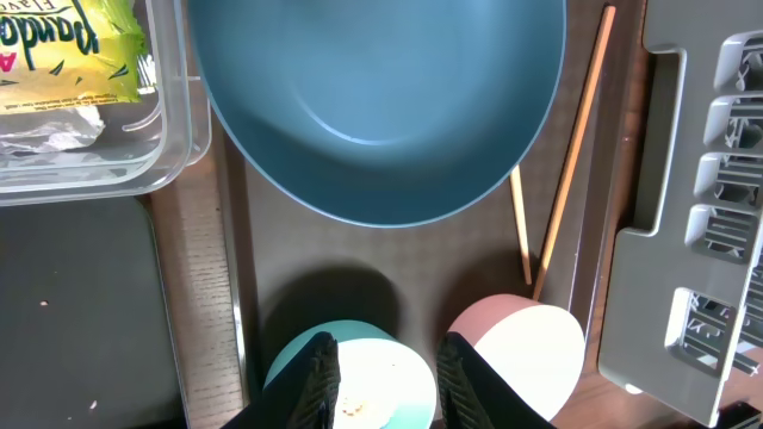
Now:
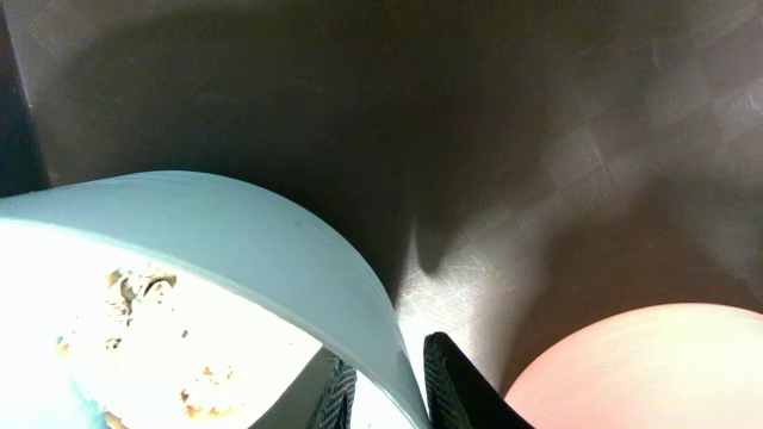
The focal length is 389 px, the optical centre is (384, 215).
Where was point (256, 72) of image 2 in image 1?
[332, 270]
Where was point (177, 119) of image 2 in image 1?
[306, 292]
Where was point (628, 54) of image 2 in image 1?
[436, 234]
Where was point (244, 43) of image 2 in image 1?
[328, 263]
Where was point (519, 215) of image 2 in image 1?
[421, 287]
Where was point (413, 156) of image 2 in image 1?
[383, 280]
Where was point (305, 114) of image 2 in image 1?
[348, 278]
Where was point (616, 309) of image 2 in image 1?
[463, 309]
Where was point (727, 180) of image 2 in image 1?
[477, 257]
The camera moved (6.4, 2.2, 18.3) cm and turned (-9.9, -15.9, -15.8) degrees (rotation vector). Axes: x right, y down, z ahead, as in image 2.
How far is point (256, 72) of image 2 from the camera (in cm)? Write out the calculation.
In image 1: (332, 270)
Lens distortion: small
Without the rotation = (332, 270) rotated by (9.9, 15.9, 15.8) degrees = (436, 202)
Shift in x = 436 - 256 = 180 px
Pixels from centre = 436 - 384 = 52 px
Depth = (focal length × move right - pixels from centre × move ahead) / shift = (389 × 6.4 - 52 × 18.3) / 180 = (2489.6 - 951.6) / 180 = 1538 / 180 = 8.5 cm
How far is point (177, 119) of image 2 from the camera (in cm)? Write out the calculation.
In image 1: (306, 292)
Lens distortion: small
Without the rotation = (306, 292) rotated by (9.9, 15.9, 15.8) degrees = (406, 215)
Shift in x = 406 - 177 = 229 px
Pixels from centre = 406 - 384 = 22 px
Depth = (focal length × move right - pixels from centre × move ahead) / shift = (389 × 6.4 - 22 × 18.3) / 229 = (2489.6 - 402.6) / 229 = 2087 / 229 = 9.1 cm
